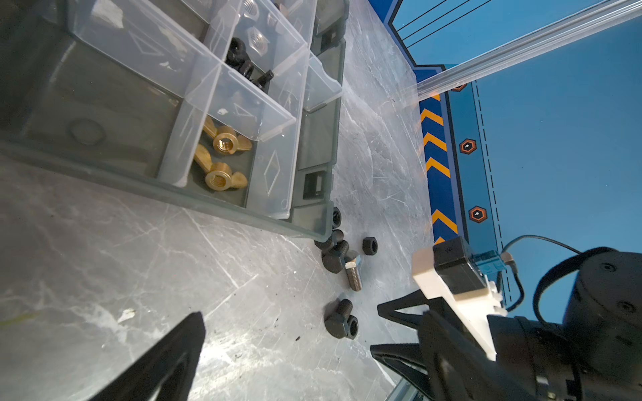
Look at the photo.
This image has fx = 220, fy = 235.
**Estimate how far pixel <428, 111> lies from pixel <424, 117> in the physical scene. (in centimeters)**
~2.4 centimeters

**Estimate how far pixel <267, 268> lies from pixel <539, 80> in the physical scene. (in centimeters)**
~84.0 centimeters

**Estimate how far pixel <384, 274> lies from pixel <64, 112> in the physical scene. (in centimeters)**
~40.8 centimeters

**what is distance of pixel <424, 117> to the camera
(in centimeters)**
~77.5 centimeters

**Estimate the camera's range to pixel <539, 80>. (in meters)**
~0.603 meters

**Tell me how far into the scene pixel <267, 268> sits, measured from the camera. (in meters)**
~0.209 meters

